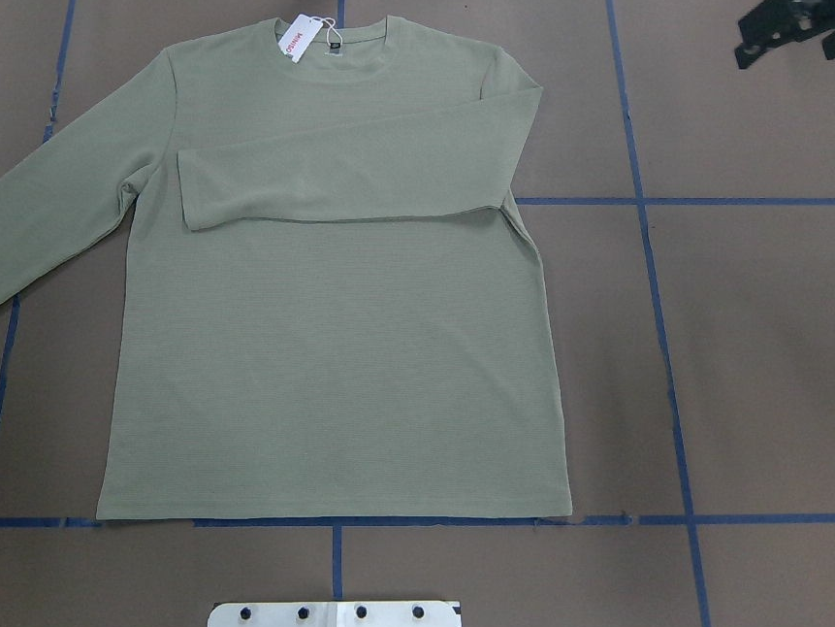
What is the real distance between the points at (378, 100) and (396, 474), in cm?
50.7
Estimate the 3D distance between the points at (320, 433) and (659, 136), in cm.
61.4
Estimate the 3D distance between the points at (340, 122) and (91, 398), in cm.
47.9
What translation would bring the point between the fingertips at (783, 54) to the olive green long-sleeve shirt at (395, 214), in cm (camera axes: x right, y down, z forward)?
-35.5, 12.7, 24.2
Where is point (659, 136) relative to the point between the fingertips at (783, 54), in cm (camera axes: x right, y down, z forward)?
1.3, 1.4, 29.2
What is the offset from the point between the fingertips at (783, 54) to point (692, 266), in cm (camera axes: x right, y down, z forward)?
2.3, 19.6, 21.9
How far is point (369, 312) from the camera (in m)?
0.845
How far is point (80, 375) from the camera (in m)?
0.814
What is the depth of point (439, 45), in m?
0.985
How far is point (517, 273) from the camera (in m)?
0.862
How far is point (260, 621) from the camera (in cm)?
70.8
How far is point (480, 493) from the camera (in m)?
0.764
